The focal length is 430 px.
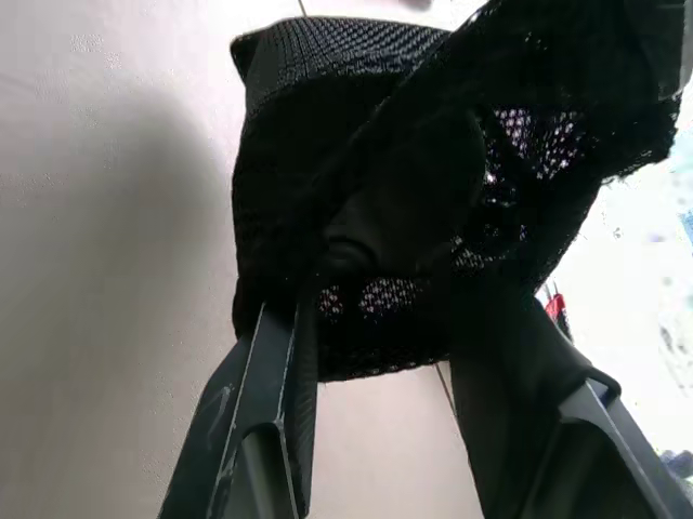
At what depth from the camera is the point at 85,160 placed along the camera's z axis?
13.3cm

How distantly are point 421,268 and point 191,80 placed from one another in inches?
5.18

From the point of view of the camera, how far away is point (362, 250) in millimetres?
95

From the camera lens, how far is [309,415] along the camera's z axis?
0.249 feet

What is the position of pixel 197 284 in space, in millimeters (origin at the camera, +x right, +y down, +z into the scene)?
(-52, 9, 149)

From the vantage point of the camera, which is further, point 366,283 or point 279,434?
point 366,283

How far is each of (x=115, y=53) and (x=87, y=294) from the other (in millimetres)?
88

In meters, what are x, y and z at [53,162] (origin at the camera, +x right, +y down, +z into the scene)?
(-0.087, -0.029, 0.126)

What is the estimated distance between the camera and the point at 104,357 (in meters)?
0.121

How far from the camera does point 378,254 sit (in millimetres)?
97

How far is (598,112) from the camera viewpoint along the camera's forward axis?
68 mm

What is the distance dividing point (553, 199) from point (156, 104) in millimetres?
140

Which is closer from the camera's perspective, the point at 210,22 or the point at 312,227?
the point at 312,227

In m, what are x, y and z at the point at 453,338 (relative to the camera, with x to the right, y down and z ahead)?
(0.023, 0.017, 0.090)

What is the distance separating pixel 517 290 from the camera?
0.082 meters

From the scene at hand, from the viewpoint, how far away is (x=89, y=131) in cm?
13.7

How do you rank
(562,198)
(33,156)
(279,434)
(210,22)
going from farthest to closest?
(210,22) → (33,156) → (562,198) → (279,434)

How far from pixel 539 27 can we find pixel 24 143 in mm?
136

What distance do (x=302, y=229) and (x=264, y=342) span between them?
0.064 ft

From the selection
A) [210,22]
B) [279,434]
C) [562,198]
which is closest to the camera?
[279,434]

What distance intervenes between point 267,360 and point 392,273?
0.148ft

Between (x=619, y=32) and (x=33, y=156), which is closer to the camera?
(x=619, y=32)

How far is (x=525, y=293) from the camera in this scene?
0.080 m
